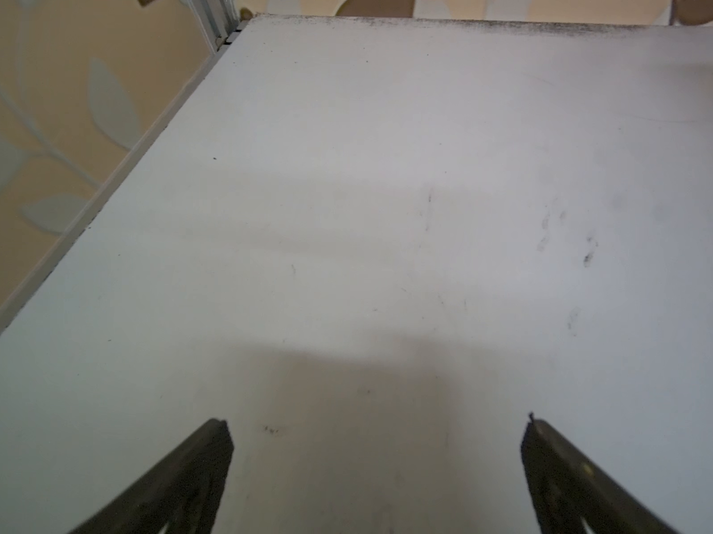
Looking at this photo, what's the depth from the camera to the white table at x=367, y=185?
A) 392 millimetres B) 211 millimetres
B) 211 millimetres
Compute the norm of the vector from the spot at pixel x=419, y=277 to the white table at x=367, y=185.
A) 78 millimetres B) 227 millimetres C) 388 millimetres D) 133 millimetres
A) 78 millimetres
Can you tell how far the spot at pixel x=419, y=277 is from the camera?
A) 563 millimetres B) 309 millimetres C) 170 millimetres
C) 170 millimetres
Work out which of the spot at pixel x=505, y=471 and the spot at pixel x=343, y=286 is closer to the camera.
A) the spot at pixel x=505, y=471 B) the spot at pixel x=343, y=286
A) the spot at pixel x=505, y=471
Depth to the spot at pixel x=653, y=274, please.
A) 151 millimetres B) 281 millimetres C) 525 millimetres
A) 151 millimetres
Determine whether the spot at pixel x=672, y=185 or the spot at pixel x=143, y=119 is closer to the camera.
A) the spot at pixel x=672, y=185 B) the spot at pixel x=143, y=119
A) the spot at pixel x=672, y=185
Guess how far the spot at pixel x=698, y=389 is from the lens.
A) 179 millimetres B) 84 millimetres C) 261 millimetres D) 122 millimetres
D) 122 millimetres
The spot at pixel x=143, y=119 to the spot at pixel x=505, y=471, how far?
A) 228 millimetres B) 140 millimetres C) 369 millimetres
C) 369 millimetres
